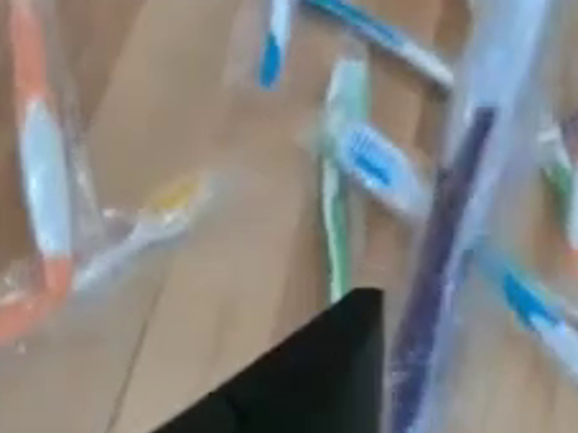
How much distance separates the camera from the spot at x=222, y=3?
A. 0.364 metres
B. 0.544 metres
A
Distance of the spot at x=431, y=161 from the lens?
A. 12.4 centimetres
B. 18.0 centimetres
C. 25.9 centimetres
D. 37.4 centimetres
D
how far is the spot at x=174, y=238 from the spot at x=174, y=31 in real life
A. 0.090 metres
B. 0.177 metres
A
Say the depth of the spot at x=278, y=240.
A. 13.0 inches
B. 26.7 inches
A
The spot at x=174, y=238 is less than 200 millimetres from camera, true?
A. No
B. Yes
A
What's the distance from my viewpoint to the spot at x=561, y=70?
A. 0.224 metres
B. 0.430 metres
B
